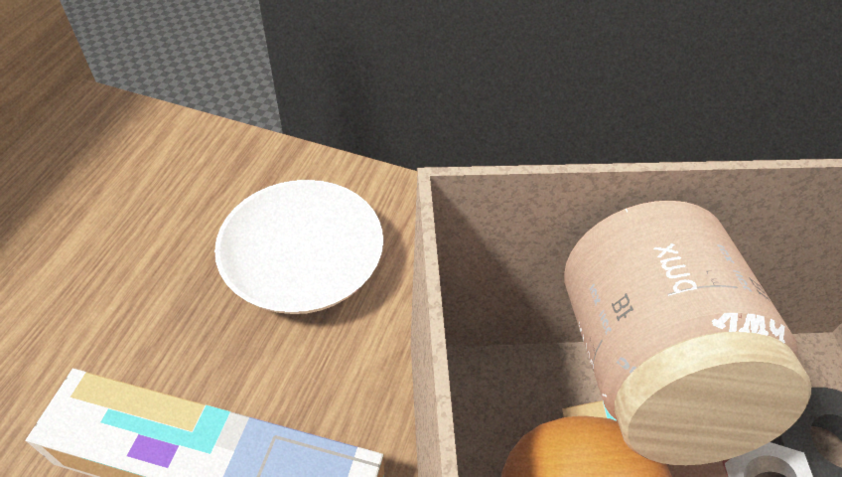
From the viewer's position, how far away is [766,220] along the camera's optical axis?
35.2 centimetres

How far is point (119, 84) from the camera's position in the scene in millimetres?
1758

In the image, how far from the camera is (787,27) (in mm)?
689

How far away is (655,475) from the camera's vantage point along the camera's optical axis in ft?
0.957

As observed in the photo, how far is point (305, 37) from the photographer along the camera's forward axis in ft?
3.023

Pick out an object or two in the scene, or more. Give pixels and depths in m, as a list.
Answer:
- bowl (299, 246): 0.488 m

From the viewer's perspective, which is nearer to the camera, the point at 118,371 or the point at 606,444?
the point at 606,444

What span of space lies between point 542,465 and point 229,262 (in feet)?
0.854

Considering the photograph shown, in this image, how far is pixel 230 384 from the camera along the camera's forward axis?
0.423 metres

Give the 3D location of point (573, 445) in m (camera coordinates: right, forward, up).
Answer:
(0.069, 0.296, -0.093)

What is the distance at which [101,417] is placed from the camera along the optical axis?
36.6 centimetres

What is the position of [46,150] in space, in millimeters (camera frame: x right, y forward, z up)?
(-312, 546, 73)

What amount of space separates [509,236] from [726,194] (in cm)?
11.1

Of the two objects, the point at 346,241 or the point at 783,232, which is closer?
the point at 783,232

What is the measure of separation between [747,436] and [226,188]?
404 mm

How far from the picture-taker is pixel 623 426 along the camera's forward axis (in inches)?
10.89

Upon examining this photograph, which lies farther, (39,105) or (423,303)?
(39,105)

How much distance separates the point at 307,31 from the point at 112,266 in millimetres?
538
